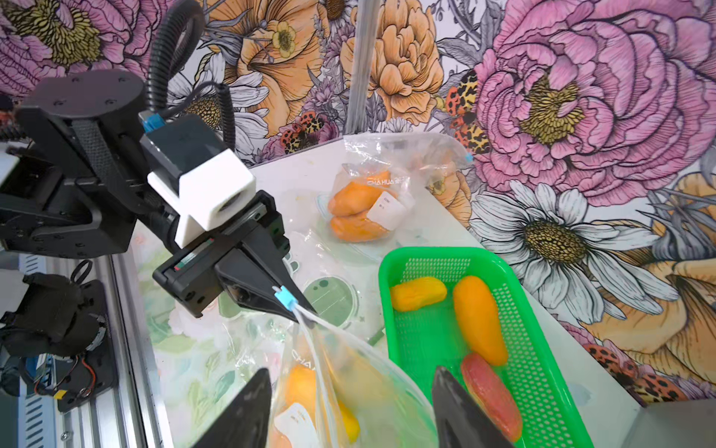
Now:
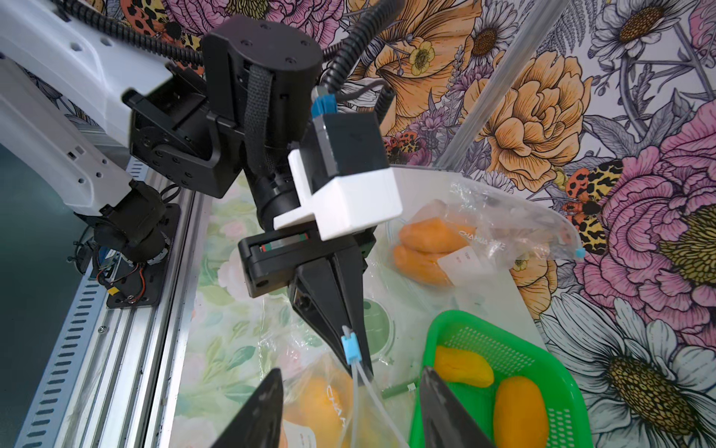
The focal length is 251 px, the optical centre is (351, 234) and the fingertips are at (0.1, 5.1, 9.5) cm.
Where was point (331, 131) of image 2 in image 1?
[160, 143]
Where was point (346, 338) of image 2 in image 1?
[279, 292]
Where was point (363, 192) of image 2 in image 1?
[210, 176]
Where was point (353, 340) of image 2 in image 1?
[284, 291]
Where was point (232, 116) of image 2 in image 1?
[90, 173]
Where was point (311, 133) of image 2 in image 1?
[147, 153]
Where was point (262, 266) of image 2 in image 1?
[181, 281]
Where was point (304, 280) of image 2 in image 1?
[225, 274]
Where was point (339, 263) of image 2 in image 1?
[250, 246]
